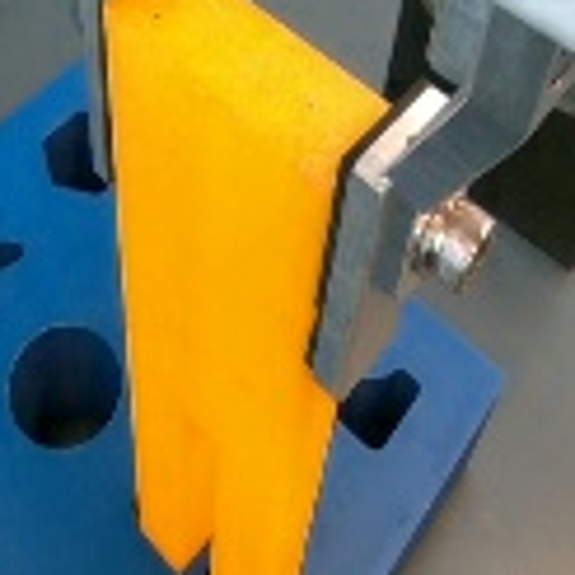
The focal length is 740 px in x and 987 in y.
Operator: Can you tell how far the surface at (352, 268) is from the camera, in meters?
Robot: approx. 0.118 meters
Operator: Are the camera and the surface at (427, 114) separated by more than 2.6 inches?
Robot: yes
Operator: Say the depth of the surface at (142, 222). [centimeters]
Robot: approx. 15.6 centimeters
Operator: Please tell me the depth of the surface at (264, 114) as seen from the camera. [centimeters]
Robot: approx. 12.4 centimeters
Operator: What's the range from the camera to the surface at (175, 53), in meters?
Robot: approx. 0.131 meters
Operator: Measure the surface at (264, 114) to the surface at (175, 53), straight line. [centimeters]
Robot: approx. 2.0 centimeters
